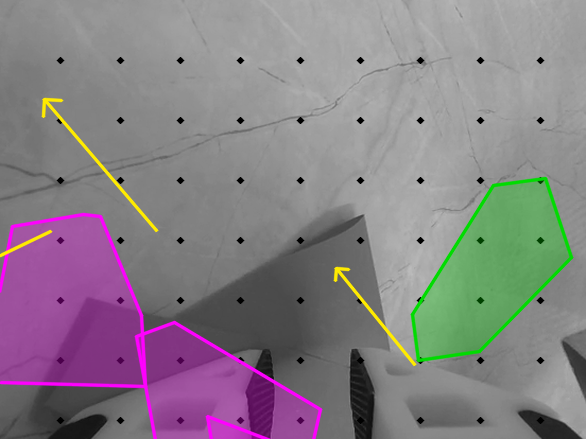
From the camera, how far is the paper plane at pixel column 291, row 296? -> Depth: 3.8 in.
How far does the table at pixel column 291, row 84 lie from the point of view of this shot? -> The depth is 3.5 in.
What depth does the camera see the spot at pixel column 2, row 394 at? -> Roughly 2.5 in from the viewpoint.
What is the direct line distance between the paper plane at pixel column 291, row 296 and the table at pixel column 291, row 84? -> That's roughly 1.8 in.
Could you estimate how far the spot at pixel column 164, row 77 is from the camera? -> I'd estimate 2.8 in.
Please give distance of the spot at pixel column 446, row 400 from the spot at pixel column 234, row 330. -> That's roughly 1.7 in.
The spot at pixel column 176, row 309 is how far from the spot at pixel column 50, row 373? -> It comes to 0.9 in.
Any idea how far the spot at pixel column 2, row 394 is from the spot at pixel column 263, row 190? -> My estimate is 2.2 in.
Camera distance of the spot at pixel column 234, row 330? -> That's 3.5 in.
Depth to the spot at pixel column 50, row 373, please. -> 2.7 in or so.
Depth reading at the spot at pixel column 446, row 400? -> The spot at pixel column 446, row 400 sits about 2.7 in away.
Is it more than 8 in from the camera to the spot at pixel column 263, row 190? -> No.
